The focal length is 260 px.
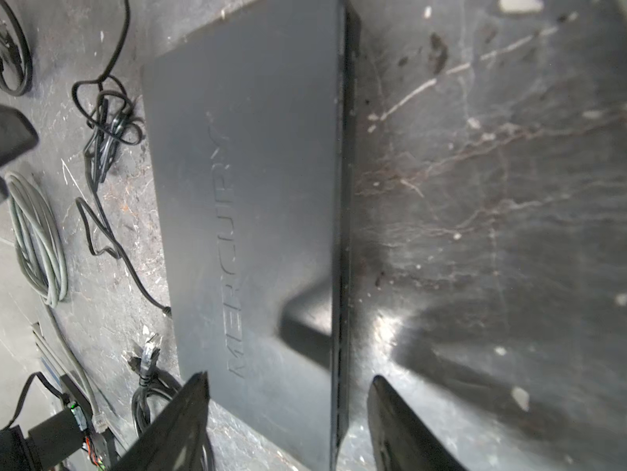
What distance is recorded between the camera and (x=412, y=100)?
8.7 cm

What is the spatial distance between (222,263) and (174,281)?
4.0 centimetres

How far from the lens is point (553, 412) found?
0.280 feet

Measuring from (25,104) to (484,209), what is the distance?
1.519ft

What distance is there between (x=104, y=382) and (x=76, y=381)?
6.33 inches

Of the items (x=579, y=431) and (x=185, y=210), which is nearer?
(x=579, y=431)

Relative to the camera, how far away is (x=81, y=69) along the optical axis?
195 mm

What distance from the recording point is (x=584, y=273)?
7.6 cm

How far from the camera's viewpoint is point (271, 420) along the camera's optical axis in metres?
0.115

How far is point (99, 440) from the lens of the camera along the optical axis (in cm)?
35.7

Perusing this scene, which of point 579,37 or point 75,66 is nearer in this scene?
point 579,37

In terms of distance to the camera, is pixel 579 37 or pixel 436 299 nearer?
pixel 579 37

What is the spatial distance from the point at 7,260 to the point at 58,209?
40.4cm

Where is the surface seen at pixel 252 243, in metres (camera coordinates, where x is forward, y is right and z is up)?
(0.102, -0.024, -0.003)

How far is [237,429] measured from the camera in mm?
176

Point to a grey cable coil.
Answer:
[36, 237]

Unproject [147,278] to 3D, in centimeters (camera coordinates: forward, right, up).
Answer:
(20.2, -13.5, -3.2)

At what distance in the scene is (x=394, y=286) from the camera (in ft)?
0.335

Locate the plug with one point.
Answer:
(166, 311)
